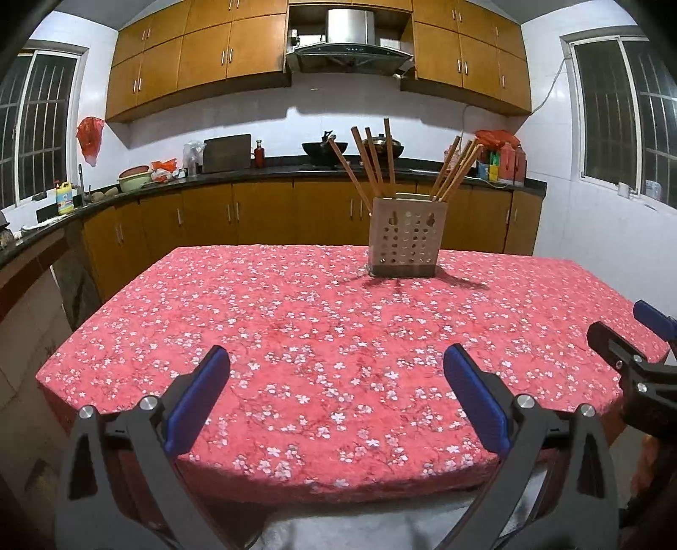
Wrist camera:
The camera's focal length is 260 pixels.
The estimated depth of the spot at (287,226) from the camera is 154.8 cm.
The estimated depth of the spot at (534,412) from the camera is 5.8 cm.
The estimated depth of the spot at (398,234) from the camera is 42.7 cm.
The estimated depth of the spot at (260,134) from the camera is 177.4 cm.
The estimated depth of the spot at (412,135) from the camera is 184.4 cm.
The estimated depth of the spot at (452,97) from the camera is 164.5 cm.
